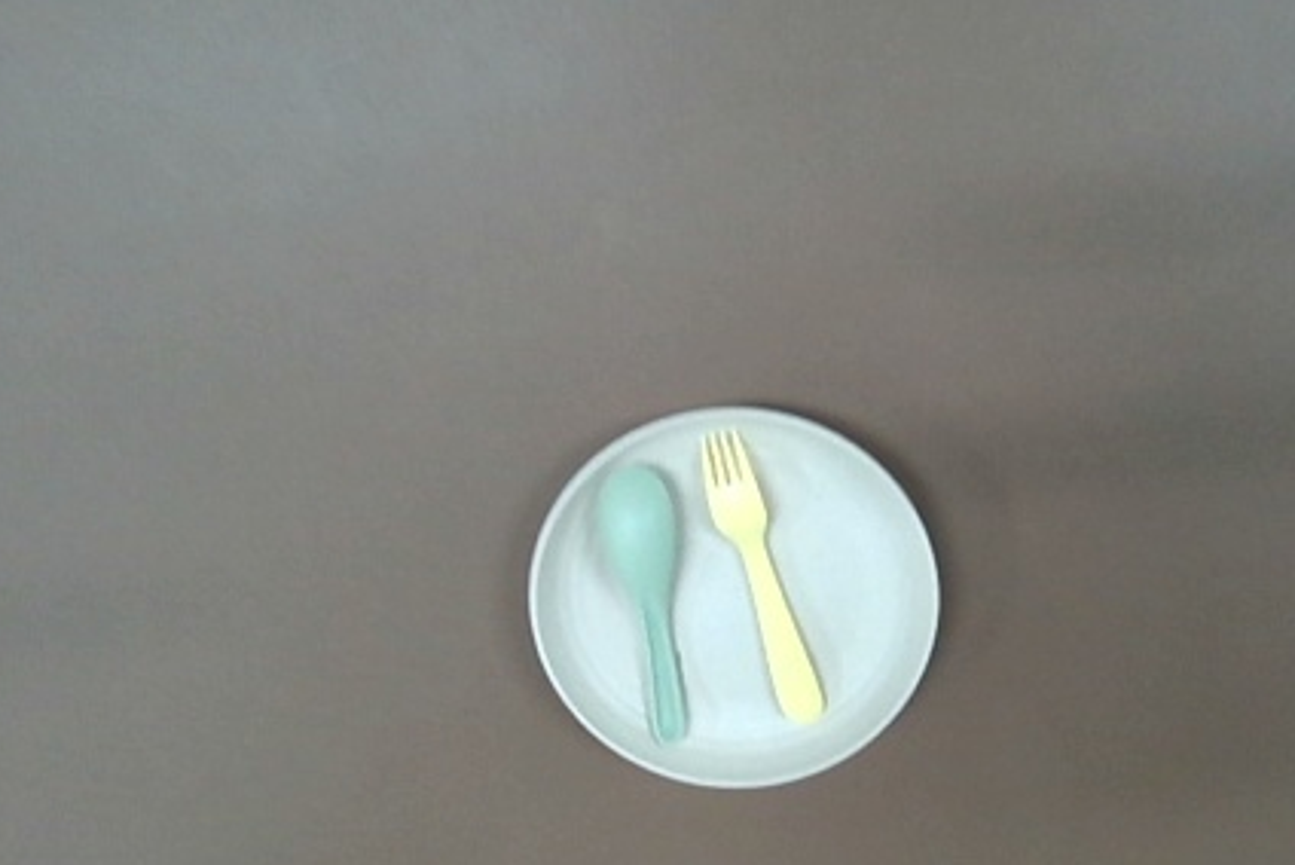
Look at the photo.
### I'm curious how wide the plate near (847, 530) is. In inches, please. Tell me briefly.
Measured across, the plate near (847, 530) comes to 7.9 in.

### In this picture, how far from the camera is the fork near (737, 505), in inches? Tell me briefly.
The camera is separated from the fork near (737, 505) by 22.5 in.

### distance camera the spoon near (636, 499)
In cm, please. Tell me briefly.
From the viewpoint of this photo, the spoon near (636, 499) is 56.3 cm away.

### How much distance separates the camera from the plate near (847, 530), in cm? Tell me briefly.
The plate near (847, 530) appears at a camera distance of 58.7 cm.

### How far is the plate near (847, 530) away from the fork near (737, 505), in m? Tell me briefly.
The real-world distance between the plate near (847, 530) and the fork near (737, 505) is approximately 0.057 m.

